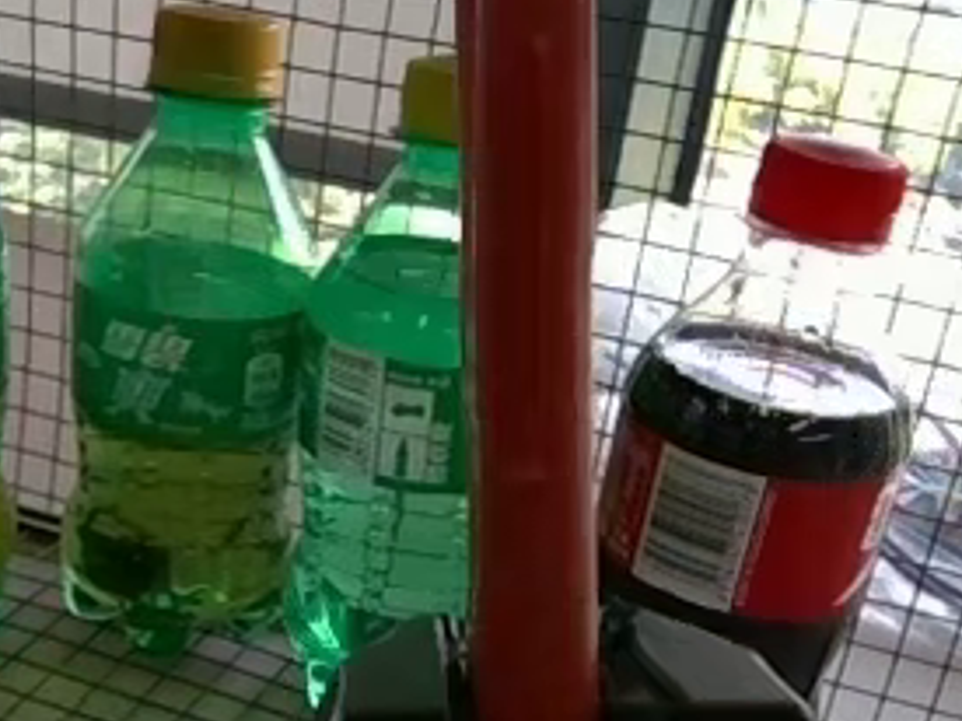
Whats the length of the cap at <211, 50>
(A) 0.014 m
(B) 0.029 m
B
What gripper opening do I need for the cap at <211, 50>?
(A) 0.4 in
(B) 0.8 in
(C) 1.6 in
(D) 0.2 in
B
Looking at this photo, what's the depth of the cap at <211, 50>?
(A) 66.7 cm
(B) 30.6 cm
B
